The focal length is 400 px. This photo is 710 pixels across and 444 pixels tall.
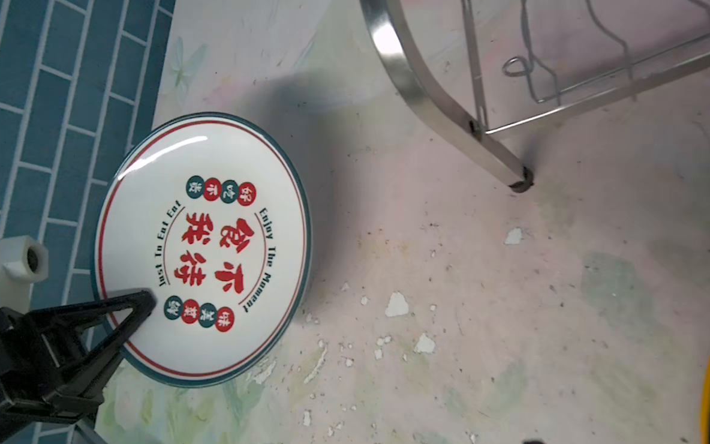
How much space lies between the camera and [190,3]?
0.631 metres

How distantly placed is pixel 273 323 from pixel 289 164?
0.364 ft

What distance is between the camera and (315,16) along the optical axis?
16.85 inches

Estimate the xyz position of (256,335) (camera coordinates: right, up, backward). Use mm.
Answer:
(-73, -81, -313)

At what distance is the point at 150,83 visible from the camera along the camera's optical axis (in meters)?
0.676

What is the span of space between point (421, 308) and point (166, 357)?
0.201 m

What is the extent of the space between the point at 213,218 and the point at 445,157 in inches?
7.61

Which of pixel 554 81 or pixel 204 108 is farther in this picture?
pixel 204 108

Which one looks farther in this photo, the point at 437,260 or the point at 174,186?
the point at 174,186

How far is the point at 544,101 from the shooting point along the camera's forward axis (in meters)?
0.255

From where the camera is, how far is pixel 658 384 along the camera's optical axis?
7.56 inches

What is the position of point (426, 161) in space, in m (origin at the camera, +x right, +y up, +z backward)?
(0.056, 0.043, -0.309)

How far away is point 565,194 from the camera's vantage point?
0.237 metres

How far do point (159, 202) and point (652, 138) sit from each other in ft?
1.165

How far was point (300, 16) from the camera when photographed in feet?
1.462

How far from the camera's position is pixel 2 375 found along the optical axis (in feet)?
0.891

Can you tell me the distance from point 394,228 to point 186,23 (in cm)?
50.0

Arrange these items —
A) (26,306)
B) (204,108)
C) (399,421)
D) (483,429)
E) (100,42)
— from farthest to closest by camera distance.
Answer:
(100,42) > (204,108) > (26,306) > (399,421) > (483,429)

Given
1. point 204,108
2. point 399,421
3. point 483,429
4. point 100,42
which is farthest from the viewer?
point 100,42

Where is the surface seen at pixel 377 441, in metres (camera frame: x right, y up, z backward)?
(0.018, -0.151, -0.296)

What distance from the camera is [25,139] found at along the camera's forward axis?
0.575 meters

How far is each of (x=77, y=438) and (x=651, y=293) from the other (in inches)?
29.73

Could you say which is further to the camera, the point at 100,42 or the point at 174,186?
the point at 100,42
